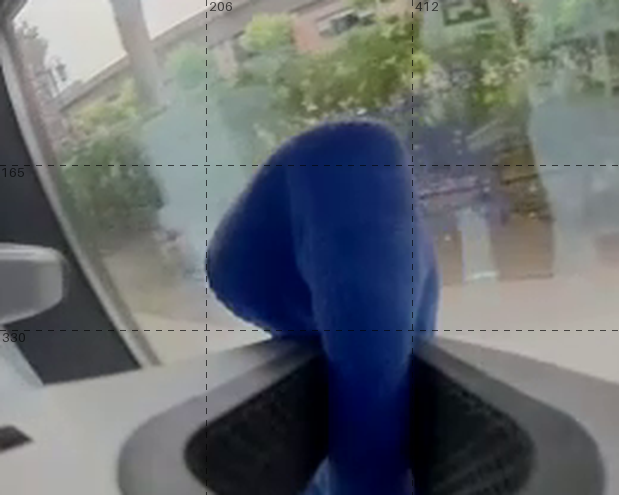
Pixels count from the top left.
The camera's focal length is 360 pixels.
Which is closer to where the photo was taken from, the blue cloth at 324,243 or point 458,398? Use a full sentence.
The nearer to the camera, of the blue cloth at 324,243 and point 458,398, is point 458,398.

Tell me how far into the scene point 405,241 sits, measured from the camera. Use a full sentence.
The range from the camera to point 405,241 is 96 millimeters.

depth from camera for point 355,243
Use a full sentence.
Relative to the camera, point 355,243 sits at a depth of 97 millimeters.

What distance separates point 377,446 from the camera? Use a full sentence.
From the viewpoint of this photo, point 377,446 is 98 millimeters away.

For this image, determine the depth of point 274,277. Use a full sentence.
The depth of point 274,277 is 114 millimeters.

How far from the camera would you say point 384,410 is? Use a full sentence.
From the look of it, point 384,410 is 94 millimeters from the camera.

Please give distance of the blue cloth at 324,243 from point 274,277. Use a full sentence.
Taking depth into account, the blue cloth at 324,243 and point 274,277 are 23 millimeters apart.

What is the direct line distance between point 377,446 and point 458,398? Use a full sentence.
The straight-line distance between point 377,446 and point 458,398 is 32 millimeters.

